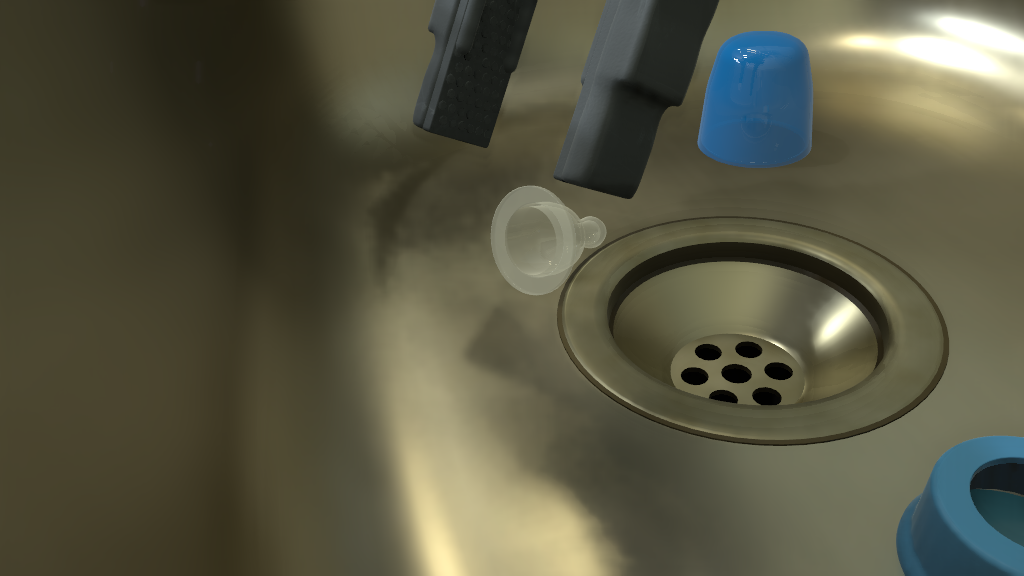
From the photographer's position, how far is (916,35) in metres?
0.397

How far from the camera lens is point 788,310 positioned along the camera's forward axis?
0.942ft

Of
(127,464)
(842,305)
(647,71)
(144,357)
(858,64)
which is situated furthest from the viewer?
(858,64)

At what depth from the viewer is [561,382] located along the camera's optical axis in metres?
0.238

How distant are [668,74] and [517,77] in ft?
0.623

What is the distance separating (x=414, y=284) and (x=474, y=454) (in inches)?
3.33

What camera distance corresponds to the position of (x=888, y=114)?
36.9cm

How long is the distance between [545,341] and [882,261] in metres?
0.117

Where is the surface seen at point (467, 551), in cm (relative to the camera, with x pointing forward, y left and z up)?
(19.2, 1.0, -6.1)

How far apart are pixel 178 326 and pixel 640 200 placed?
200 millimetres

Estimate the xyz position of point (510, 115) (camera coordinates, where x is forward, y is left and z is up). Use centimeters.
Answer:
(39.2, 0.1, 8.2)

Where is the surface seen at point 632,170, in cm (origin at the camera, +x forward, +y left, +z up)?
(23.2, -3.4, 3.3)

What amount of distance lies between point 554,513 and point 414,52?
256mm

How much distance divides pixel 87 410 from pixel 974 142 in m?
0.347

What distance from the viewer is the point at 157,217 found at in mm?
171

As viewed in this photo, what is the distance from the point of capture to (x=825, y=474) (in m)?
0.204

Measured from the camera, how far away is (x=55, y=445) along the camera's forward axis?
3.69 inches

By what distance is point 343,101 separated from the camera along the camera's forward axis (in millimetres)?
365

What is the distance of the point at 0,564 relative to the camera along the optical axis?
6.7 cm

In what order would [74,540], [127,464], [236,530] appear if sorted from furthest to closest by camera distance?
[236,530] > [127,464] > [74,540]

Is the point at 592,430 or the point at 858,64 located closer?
the point at 592,430

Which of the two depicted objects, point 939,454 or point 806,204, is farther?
point 806,204

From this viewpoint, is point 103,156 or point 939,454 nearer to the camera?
point 103,156
